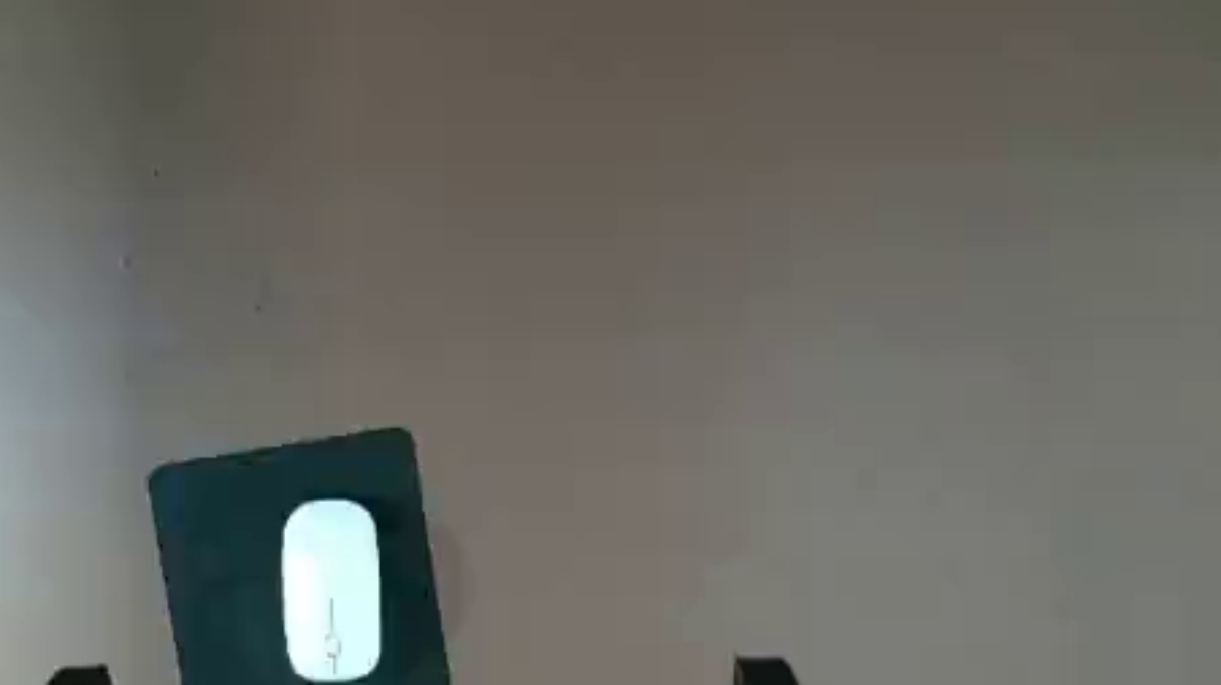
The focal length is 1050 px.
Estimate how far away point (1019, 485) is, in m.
0.695
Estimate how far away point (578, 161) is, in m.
0.662
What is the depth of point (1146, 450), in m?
0.703
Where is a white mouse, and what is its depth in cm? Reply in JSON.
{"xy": [328, 537], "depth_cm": 61.4}
